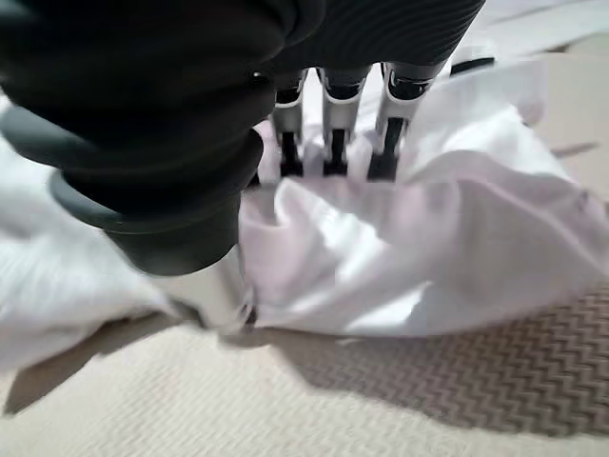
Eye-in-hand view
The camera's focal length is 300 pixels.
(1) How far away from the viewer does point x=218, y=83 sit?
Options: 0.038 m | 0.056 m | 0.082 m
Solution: 0.056 m
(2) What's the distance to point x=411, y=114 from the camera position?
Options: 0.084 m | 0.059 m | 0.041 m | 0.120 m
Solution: 0.120 m
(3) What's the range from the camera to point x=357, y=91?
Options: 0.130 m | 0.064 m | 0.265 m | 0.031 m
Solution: 0.130 m
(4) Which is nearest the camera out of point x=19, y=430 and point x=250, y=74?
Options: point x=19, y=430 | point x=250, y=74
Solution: point x=250, y=74
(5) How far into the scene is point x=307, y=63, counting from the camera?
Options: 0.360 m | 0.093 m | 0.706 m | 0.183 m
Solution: 0.093 m
